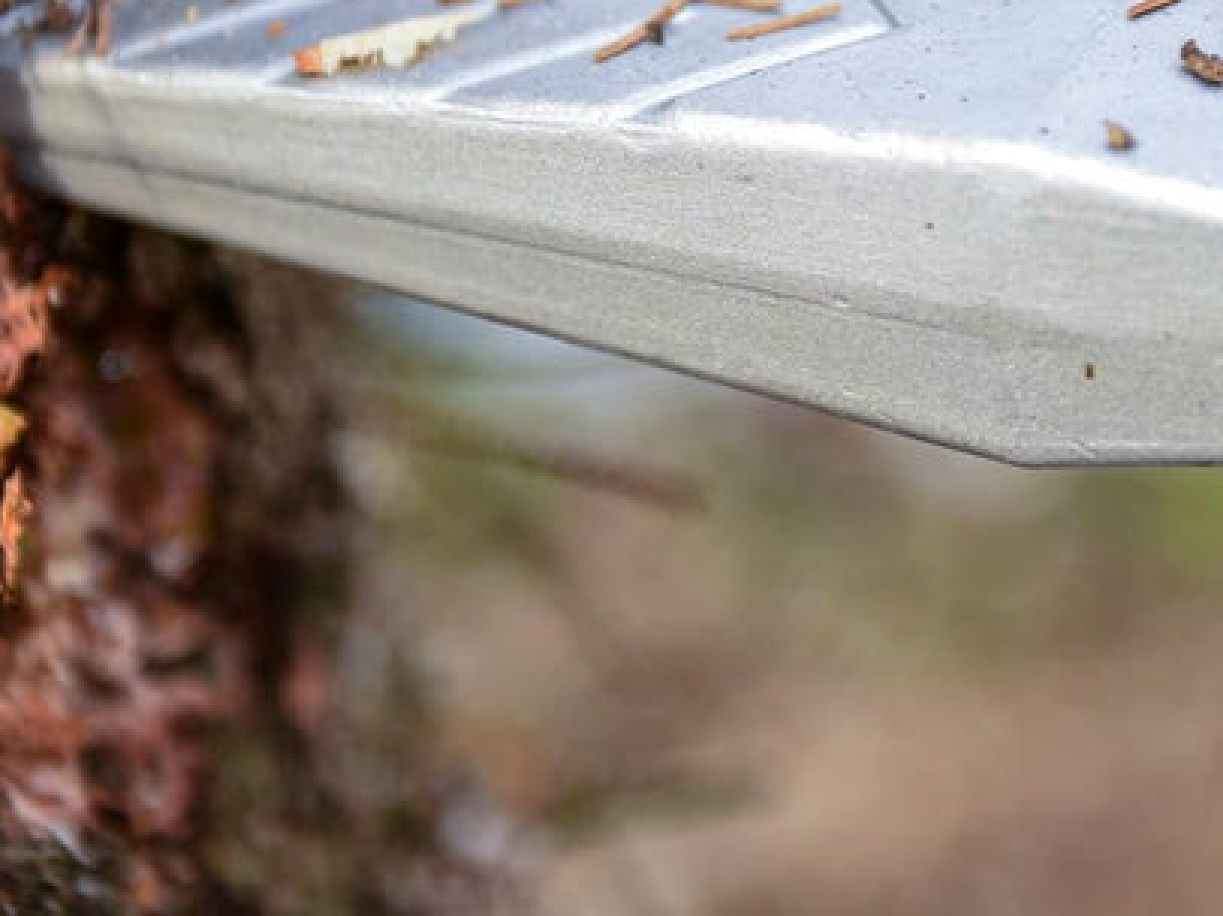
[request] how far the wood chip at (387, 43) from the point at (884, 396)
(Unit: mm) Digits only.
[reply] 56
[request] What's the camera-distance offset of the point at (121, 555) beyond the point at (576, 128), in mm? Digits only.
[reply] 70
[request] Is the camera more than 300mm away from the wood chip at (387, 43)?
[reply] no
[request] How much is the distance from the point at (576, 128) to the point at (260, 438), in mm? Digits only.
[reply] 110
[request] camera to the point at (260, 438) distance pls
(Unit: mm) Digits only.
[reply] 289
